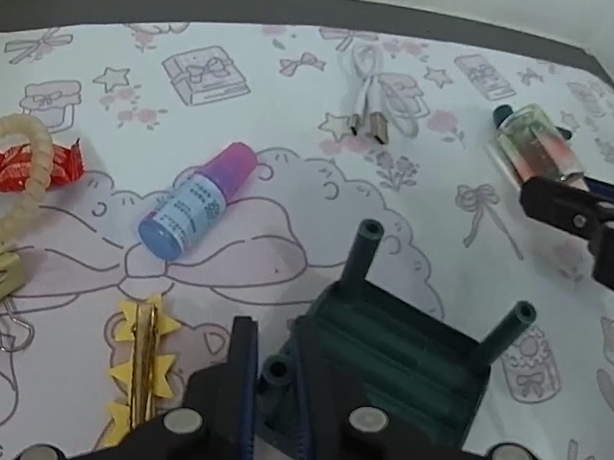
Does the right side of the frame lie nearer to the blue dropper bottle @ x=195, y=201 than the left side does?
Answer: no
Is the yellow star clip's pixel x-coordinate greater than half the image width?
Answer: no
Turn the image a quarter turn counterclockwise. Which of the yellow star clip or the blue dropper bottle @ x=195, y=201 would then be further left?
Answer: the blue dropper bottle
